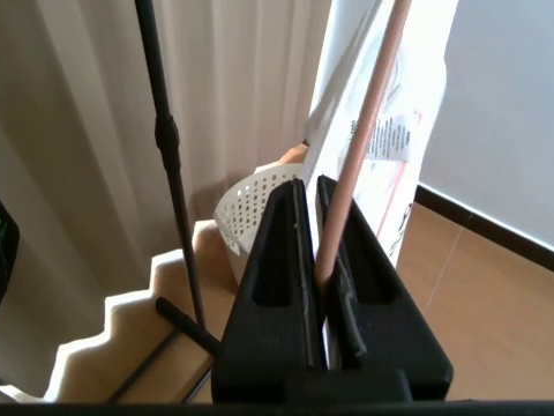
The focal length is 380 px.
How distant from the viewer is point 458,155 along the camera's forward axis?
1386 mm

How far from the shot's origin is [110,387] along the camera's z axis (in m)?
1.024

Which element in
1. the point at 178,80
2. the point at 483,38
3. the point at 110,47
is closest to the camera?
the point at 110,47

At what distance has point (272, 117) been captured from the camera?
4.482 feet

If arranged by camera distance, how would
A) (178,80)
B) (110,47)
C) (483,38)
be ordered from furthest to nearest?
1. (483,38)
2. (178,80)
3. (110,47)

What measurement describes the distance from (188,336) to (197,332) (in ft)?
0.111

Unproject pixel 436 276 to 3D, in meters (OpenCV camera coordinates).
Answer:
(0.599, 0.257, 1.383)

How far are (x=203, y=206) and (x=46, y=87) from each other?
2.305ft

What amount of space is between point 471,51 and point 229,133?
81.3 centimetres

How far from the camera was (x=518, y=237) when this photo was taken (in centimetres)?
141.8

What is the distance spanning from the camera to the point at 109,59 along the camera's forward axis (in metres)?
0.671

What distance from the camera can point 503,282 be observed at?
136.9 cm

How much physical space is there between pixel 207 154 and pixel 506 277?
1.183 meters

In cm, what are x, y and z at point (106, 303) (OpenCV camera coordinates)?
(-50.5, 28.3, 110.2)

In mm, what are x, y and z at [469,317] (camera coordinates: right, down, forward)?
(665, 378, 1272)

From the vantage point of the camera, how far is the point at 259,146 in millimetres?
1387

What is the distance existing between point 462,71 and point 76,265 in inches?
50.79

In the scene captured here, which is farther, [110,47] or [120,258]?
[120,258]

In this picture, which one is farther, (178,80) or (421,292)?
(421,292)

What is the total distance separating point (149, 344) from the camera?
43.90 inches

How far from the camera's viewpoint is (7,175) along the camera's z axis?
0.633 m

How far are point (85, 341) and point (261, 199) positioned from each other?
68.7 cm

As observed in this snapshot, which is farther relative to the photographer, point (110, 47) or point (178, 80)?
point (178, 80)
